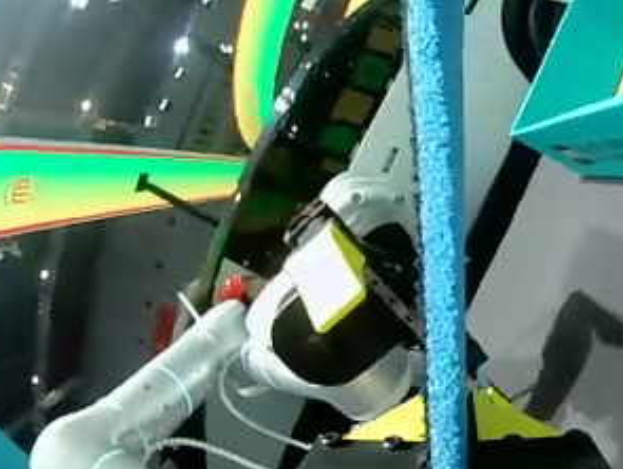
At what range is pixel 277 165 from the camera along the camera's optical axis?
278.4 centimetres

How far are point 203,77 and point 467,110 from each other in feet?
16.226

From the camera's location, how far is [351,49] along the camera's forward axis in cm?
261.4

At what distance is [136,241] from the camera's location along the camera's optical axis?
21.193 ft

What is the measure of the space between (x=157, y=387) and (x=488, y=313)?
1.961 feet

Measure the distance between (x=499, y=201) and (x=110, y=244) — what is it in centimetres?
588.0

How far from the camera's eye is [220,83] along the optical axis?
20.741 ft

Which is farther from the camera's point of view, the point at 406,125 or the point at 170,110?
the point at 170,110

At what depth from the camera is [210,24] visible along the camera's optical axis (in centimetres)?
616.7

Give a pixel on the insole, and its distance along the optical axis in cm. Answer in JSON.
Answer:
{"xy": [440, 125], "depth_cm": 6.5}

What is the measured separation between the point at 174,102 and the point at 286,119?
4.383 m

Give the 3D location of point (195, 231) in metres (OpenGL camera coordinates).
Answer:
(-1.693, 0.043, -6.325)

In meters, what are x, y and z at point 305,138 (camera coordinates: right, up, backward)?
(-0.054, 0.590, -2.755)

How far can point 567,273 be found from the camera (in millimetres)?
538

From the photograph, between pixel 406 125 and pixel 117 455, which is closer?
pixel 117 455

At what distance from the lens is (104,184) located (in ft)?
19.298

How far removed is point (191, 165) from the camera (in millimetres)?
6485

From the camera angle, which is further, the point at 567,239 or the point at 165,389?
the point at 567,239
